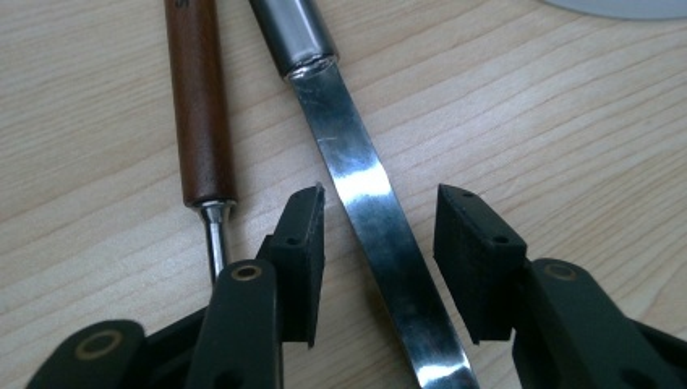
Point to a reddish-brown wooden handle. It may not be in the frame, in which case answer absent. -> (198,104)
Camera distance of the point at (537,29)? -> 138 mm
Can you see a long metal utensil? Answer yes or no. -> Yes
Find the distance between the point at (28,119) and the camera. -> 131 mm
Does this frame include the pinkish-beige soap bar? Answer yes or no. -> No
